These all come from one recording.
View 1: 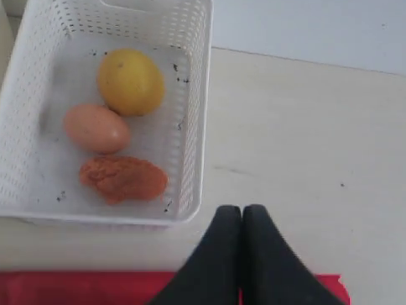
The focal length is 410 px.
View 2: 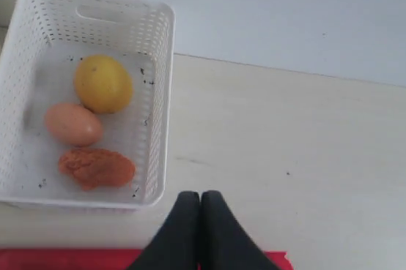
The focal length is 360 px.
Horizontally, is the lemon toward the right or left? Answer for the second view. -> left
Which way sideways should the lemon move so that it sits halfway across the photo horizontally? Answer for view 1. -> right
